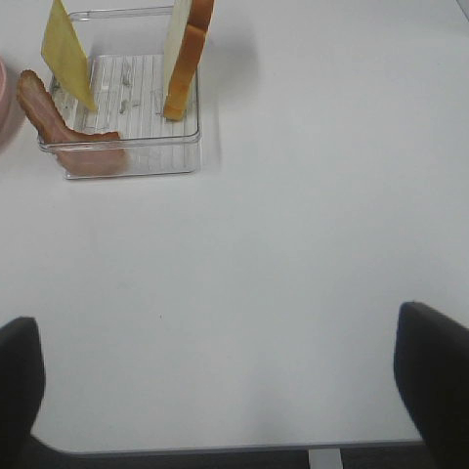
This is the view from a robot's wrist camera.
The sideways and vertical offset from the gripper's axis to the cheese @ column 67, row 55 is 128 mm to the left and 49 mm up.
